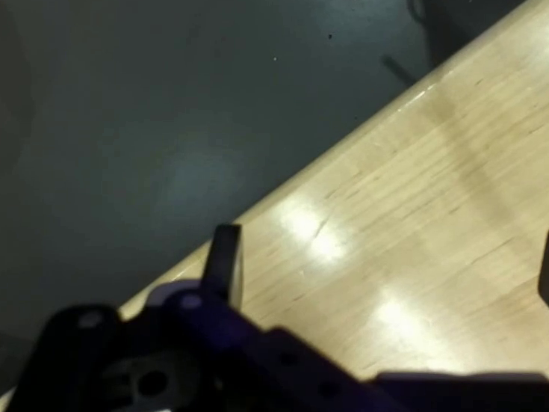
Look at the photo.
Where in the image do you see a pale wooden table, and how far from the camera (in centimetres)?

(488, 142), 23.9 cm

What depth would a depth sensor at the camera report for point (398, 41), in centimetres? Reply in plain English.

About 120.2 cm.

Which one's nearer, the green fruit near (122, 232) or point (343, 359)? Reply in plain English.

I don't see the green fruit anywhere in the frame.

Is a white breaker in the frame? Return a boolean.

false

